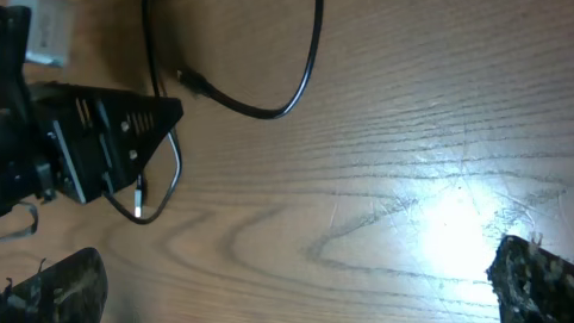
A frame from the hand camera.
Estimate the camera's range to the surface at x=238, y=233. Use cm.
36.3 cm
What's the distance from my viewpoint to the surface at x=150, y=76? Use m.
0.347 m
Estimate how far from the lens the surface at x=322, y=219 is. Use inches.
12.2 in
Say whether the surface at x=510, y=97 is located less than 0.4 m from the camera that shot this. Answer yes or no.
yes
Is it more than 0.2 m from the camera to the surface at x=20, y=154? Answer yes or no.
yes
